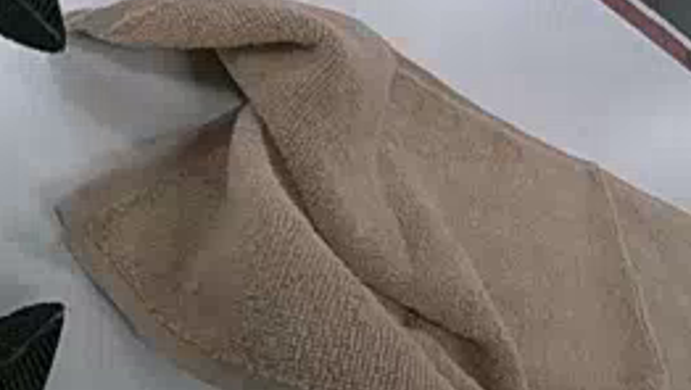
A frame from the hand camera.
Measured from the camera, the closer of the spot at x=420, y=80 and the spot at x=602, y=175 is the spot at x=420, y=80.
Relative to the camera, the spot at x=671, y=227 sits at a depth of 46.0 cm.
Depth comparison of the spot at x=77, y=98 and the spot at x=663, y=209: the farther is the spot at x=663, y=209.
The spot at x=671, y=227 and the spot at x=539, y=122 sit about 13.0 cm from each other.
